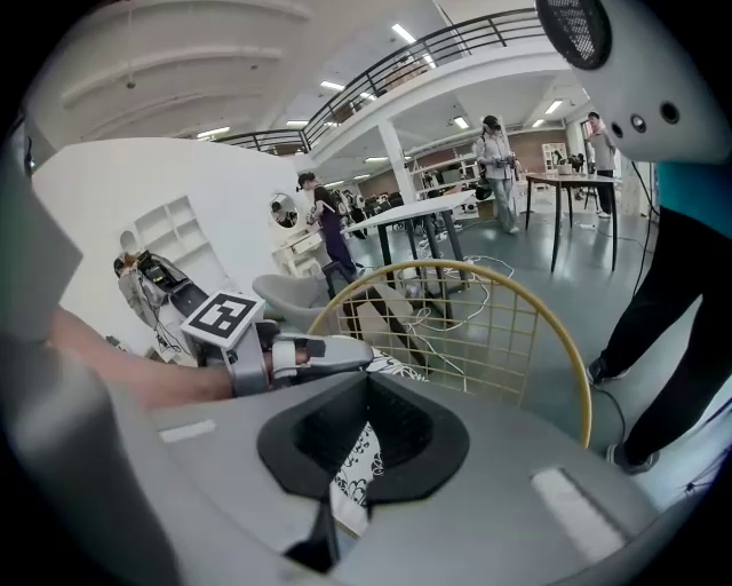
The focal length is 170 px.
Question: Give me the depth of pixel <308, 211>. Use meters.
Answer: ~2.45 m

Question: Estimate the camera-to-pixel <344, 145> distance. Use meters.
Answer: ~3.21 m

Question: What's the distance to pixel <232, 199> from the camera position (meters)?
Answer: ~1.67 m

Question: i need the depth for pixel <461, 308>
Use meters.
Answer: ~1.12 m

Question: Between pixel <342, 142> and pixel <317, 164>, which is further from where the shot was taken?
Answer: pixel <317, 164>

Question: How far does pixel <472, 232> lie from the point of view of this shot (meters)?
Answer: ~2.27 m

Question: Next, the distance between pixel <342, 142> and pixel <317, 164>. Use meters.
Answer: ~1.06 m

